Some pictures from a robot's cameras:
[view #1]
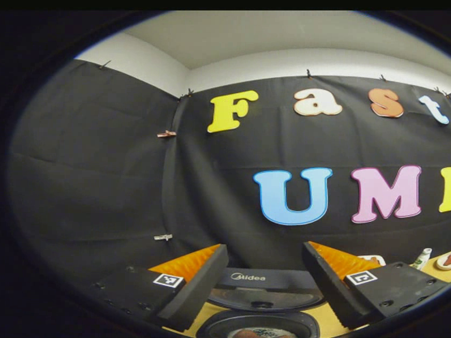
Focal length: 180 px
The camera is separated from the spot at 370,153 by 527 mm.
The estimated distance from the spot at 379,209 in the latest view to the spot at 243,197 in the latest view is 609 mm.
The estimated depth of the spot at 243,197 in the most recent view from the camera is 739 mm.
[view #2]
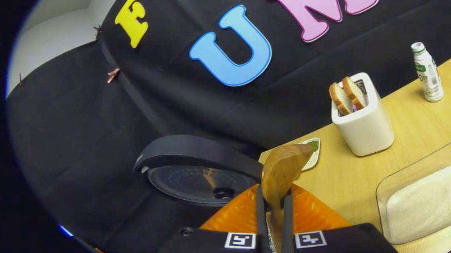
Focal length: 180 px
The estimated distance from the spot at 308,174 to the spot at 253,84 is 445 mm.
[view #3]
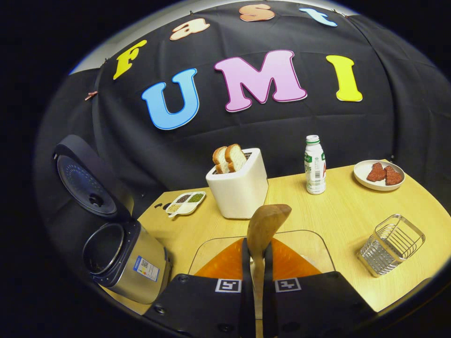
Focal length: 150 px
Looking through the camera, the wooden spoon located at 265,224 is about 94 mm away.
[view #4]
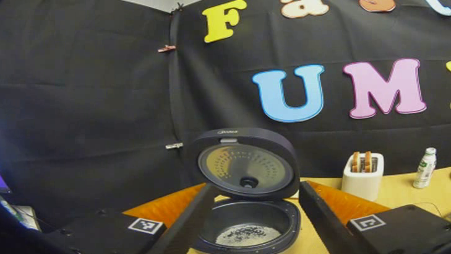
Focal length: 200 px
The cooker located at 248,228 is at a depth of 468 mm.
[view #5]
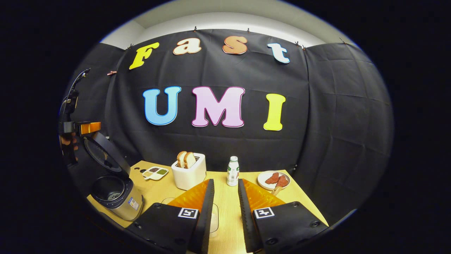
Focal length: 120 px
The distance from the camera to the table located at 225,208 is 384 mm.
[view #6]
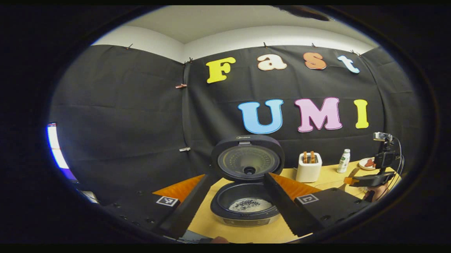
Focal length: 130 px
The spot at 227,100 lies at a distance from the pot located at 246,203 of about 859 mm.
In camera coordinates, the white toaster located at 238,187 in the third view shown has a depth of 375 mm.
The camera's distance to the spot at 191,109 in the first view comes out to 973 mm.
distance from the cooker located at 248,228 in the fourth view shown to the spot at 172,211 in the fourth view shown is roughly 443 mm
